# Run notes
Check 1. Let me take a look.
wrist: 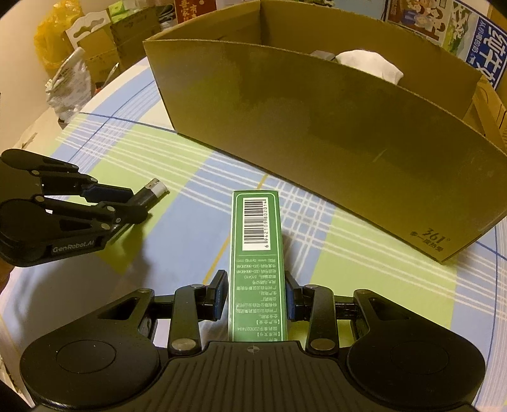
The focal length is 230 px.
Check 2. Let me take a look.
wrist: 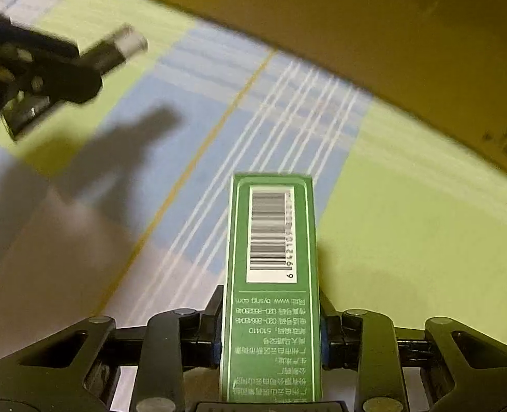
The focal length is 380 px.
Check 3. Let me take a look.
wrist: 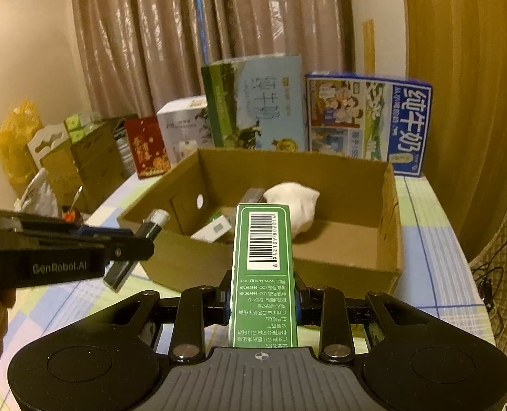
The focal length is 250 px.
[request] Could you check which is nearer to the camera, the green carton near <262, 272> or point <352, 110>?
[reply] The green carton near <262, 272>
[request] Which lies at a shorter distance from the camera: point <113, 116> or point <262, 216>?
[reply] Point <262, 216>
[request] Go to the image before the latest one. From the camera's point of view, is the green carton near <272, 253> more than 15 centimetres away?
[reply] No
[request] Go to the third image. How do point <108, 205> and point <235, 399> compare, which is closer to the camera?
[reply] Point <235, 399>
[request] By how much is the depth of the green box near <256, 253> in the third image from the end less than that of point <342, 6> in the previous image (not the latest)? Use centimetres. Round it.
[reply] 7 centimetres
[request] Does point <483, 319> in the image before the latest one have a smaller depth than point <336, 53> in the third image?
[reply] Yes
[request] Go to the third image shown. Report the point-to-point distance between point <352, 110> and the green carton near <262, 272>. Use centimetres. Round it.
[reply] 51 centimetres
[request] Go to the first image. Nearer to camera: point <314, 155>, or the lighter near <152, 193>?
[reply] Point <314, 155>
